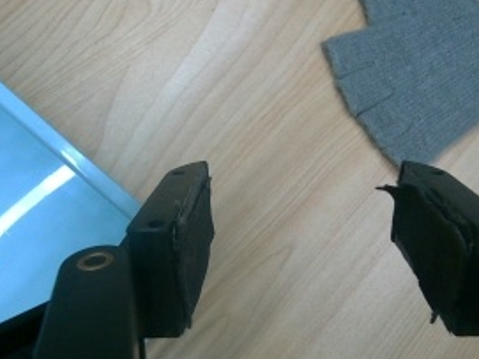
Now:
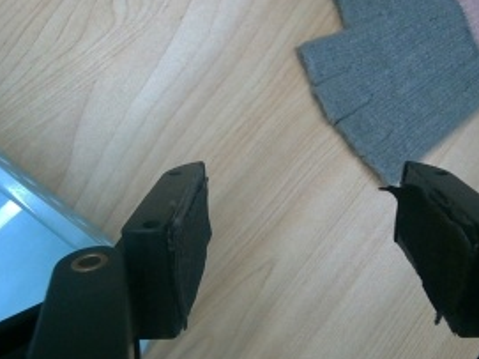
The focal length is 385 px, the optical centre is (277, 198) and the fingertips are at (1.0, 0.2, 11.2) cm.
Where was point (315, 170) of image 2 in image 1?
[336, 160]
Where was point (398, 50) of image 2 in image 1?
[420, 47]
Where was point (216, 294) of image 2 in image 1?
[235, 274]
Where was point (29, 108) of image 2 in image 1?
[65, 88]
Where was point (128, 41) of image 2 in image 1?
[161, 30]
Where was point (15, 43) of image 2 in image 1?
[56, 27]
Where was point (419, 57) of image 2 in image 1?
[441, 55]
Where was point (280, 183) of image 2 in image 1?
[301, 170]
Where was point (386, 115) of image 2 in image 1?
[407, 110]
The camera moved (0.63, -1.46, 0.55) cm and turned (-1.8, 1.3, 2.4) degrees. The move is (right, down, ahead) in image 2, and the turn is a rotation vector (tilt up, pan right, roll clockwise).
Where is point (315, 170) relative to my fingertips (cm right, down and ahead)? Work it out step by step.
Same point in image 1: (336, 160)
Lens distortion: small
With the camera's turn undone = (336, 160) rotated by (1.8, -1.3, -2.4) degrees = (325, 146)
Shift in y = 146 - 170 = -24 px
Pixels from centre = 146 - 198 = -52 px
Depth = (focal length * move down - pixels from centre * move ahead) / shift = (385 * (-1.46) - (-52) * 0.55) / (-24) = (-562.1 - (-28.6)) / (-24) = -533.5 / (-24) = 22.2 cm
Right of the camera = (x - centre x) * depth / focal length = (315 - 277) * 22.2 / 385 = 2.2 cm
Down from the camera = (y - centre y) * depth / focal length = (170 - 198) * 22.2 / 385 = -1.6 cm
From the fingertips = (right, down, depth) - fingertips = (2.2, -1.6, 22.2) - (1.0, 0.2, 11.2) = (1.2, -1.8, 11.0) cm
Between the fingers? no
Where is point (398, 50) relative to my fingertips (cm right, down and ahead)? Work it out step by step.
Same point in image 1: (420, 47)
Lens distortion: small
With the camera's turn undone = (420, 47) rotated by (1.8, -1.3, -2.4) degrees = (405, 28)
Shift in y = 28 - 50 = -22 px
Pixels from centre = 28 - 198 = -170 px
Depth = (focal length * move down - pixels from centre * move ahead) / shift = (385 * (-1.46) - (-170) * 0.55) / (-22) = (-562.1 - (-93.5)) / (-22) = -468.6 / (-22) = 21.3 cm
Right of the camera = (x - centre x) * depth / focal length = (398 - 277) * 21.3 / 385 = 6.7 cm
Down from the camera = (y - centre y) * depth / focal length = (50 - 198) * 21.3 / 385 = -8.2 cm
From the fingertips = (right, down, depth) - fingertips = (6.7, -8.2, 21.3) - (1.0, 0.2, 11.2) = (5.7, -8.4, 10.1) cm
Between the fingers? no
